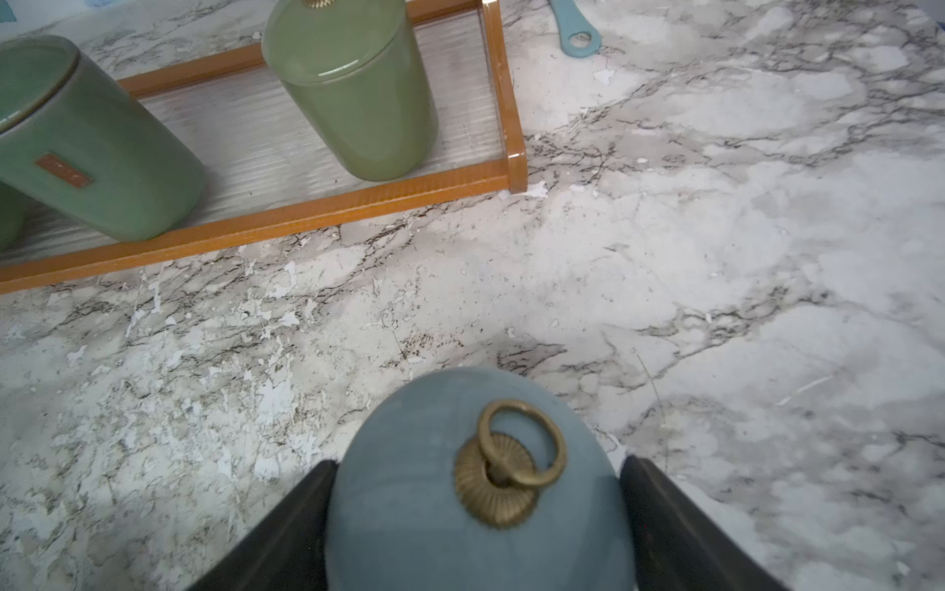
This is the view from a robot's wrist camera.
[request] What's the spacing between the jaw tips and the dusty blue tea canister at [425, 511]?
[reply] roughly 2.7 centimetres
